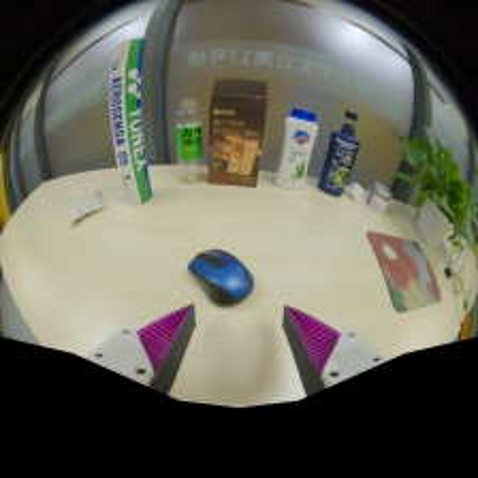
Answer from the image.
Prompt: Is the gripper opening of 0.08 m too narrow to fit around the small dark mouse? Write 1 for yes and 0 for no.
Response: 0

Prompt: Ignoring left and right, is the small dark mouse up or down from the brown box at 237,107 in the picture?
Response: down

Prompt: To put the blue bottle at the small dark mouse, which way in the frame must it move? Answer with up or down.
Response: down

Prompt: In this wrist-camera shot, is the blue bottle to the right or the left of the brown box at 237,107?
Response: right

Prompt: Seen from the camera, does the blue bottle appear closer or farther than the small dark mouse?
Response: farther

